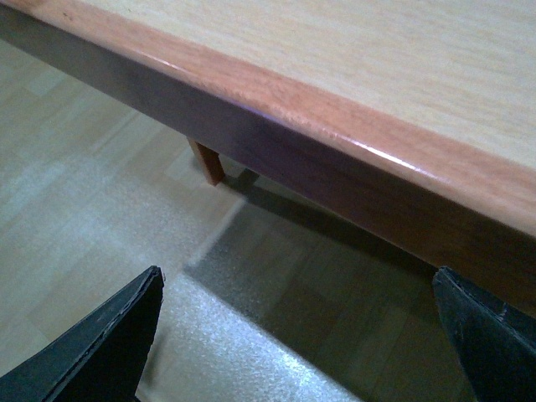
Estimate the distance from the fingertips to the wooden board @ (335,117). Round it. Close to 6 centimetres.
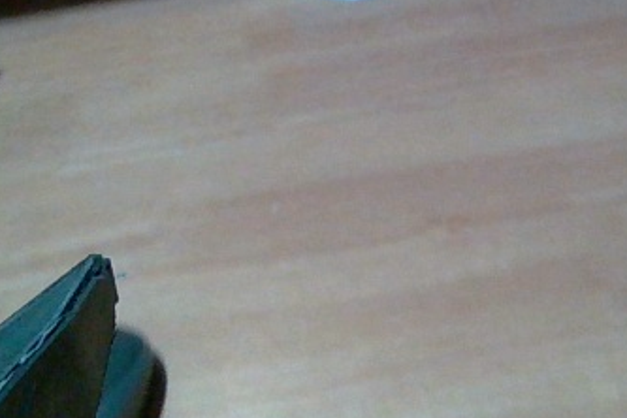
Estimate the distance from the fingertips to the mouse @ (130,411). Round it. Close to 17 centimetres.
